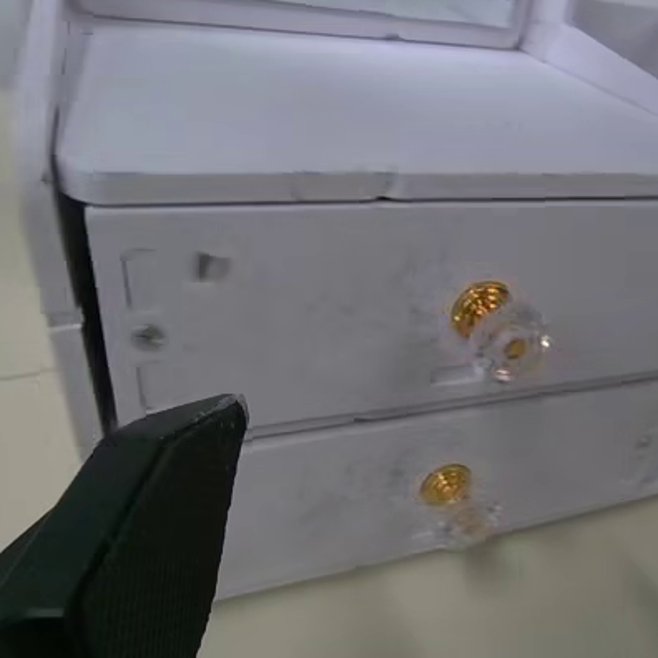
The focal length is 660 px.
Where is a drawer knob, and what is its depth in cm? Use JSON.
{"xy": [482, 309], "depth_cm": 14.1}
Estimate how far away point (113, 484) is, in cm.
6.8
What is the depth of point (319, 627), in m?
0.169
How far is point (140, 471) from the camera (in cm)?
7.0
